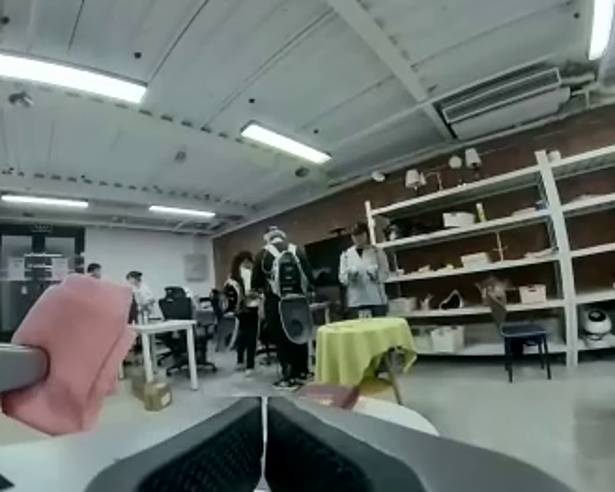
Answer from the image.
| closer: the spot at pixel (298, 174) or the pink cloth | the pink cloth |
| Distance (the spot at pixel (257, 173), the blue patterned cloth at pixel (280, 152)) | no blue patterned cloth in this image |
